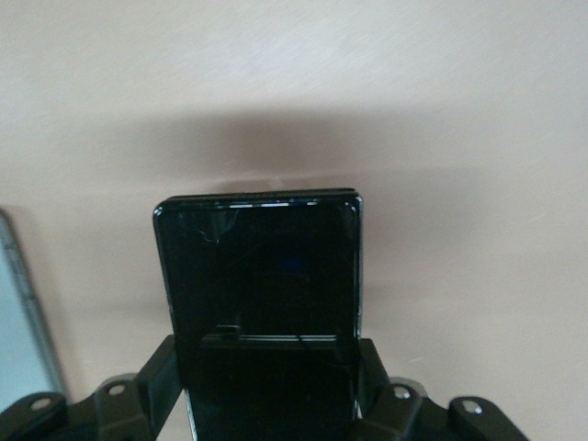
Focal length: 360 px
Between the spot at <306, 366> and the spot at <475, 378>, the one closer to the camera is the spot at <306, 366>.
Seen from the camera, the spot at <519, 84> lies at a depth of 16.4 cm.
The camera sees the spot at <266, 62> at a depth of 16.2 cm.
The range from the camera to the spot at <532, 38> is 15.7 cm.
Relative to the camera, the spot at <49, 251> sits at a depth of 19.4 cm.
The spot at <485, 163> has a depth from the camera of 17.6 cm.
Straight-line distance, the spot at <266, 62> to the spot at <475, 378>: 21.8 cm.
